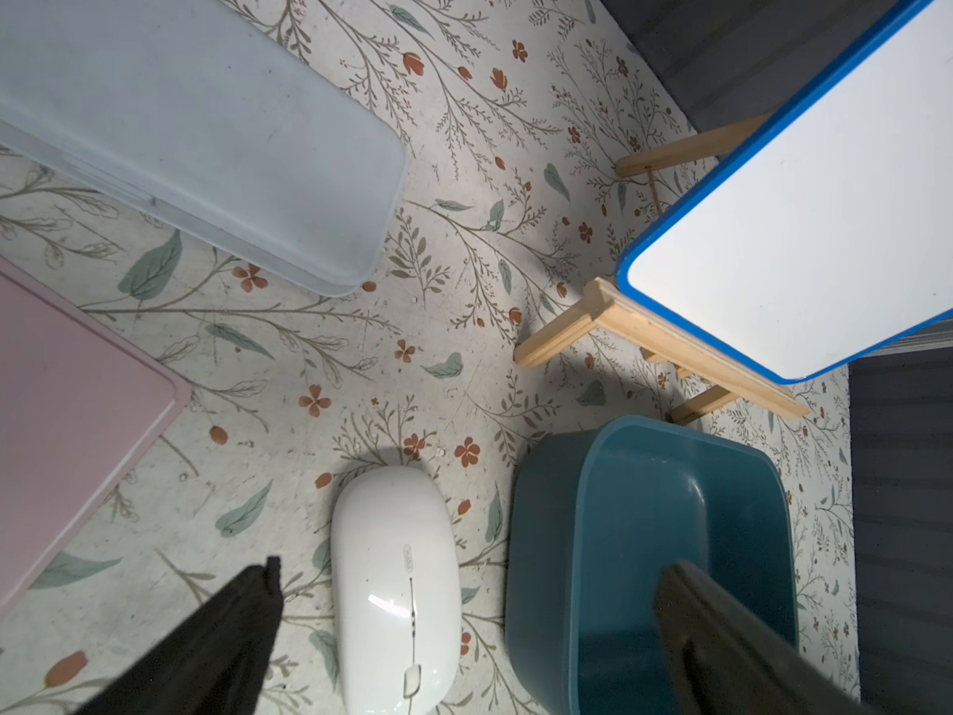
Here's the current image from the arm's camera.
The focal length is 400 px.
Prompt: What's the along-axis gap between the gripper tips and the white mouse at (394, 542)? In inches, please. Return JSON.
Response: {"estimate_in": 2.5}

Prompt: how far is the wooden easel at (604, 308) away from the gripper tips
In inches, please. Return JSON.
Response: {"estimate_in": 5.6}

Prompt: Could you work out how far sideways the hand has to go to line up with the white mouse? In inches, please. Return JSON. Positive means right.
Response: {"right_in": -1.2}

